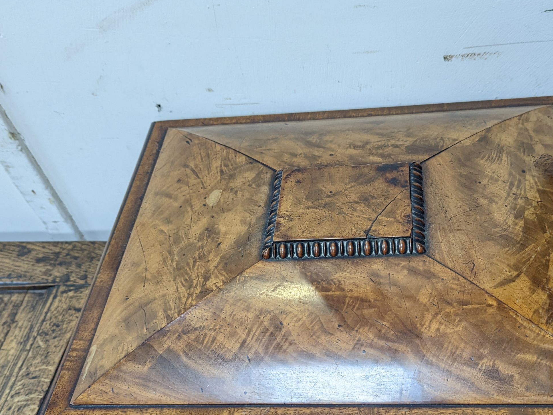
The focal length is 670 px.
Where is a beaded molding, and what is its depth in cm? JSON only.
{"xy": [348, 243], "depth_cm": 54.2}
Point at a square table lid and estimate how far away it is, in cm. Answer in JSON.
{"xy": [370, 288], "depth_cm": 52.1}
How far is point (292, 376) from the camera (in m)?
0.491
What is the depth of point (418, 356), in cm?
48.8
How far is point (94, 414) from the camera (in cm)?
50.4
